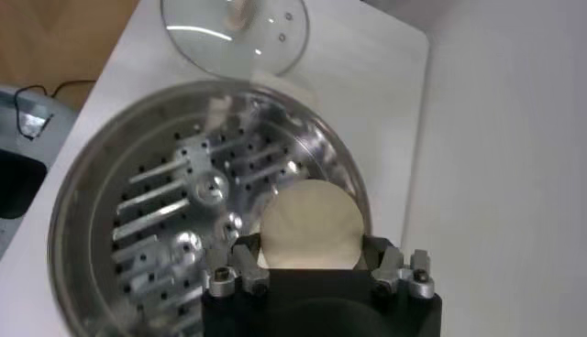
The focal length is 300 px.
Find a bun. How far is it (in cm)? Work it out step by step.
Position in the image: (311, 224)
Endpoints: (260, 224), (363, 224)
Apparent size = 363 - 260 = 103 px
Physical size ~ 7.8 cm
Distance = focal length * physical size / apparent size = 300 * 7.8 / 103 = 22.7 cm
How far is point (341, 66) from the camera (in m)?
0.629
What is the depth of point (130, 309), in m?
0.307
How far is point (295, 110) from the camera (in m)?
0.334
